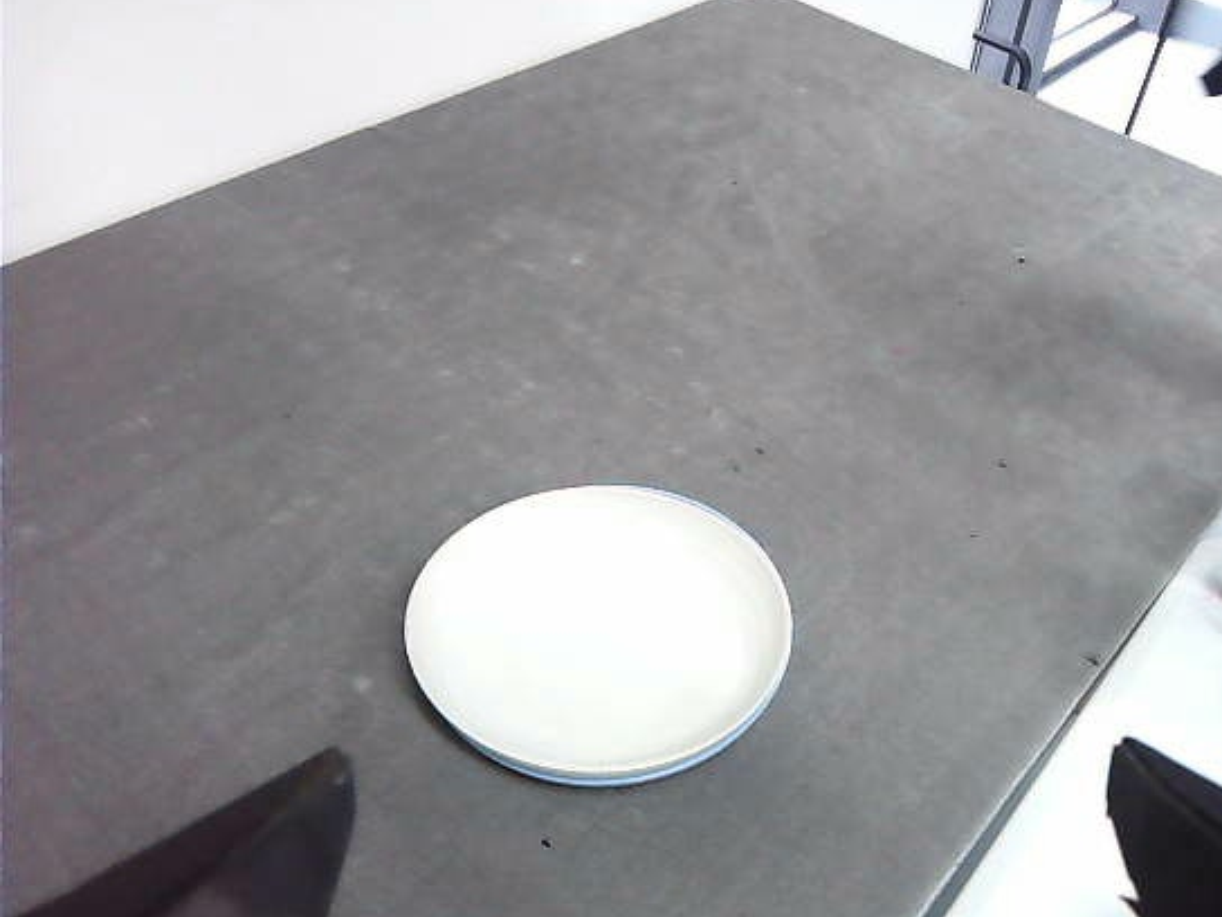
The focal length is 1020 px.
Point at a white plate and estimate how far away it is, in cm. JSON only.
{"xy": [600, 628], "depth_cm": 57.3}
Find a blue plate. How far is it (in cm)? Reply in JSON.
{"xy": [589, 774], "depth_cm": 50.0}
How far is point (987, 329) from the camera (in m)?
0.80
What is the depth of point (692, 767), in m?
0.52
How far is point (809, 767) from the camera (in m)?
0.53
